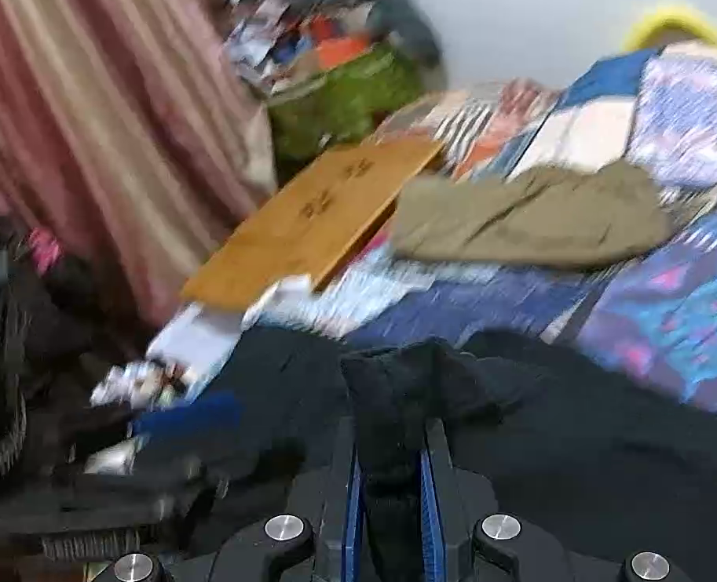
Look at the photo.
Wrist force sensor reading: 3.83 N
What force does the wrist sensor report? The wrist sensor reports a force of 3.83 N.
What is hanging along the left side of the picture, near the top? A striped curtain
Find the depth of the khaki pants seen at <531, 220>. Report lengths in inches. 19.7in
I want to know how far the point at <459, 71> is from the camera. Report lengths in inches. 68.0in
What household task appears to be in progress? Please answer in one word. Folding
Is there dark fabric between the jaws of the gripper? Yes, dark fabric is positioned between the jaws of the gripper.
